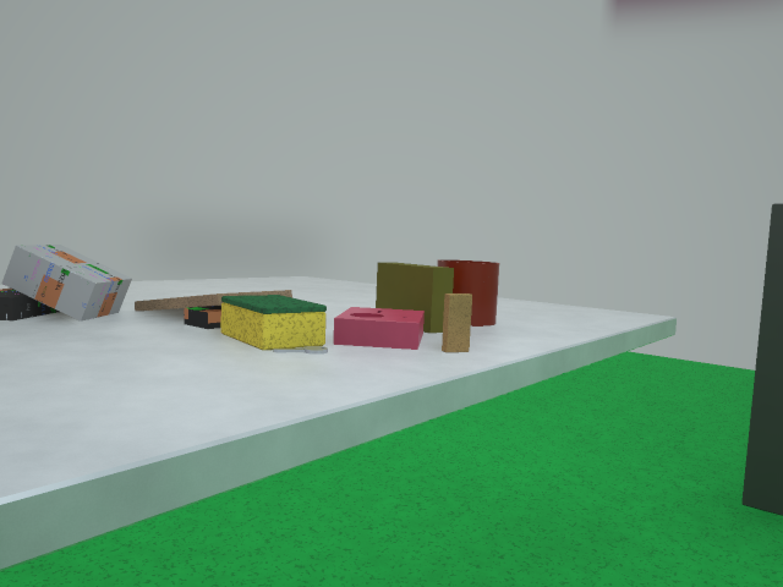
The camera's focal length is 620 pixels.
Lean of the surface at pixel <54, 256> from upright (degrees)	69
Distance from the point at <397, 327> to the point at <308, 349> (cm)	9.1
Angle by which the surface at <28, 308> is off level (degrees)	90
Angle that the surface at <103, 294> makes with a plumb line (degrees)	22
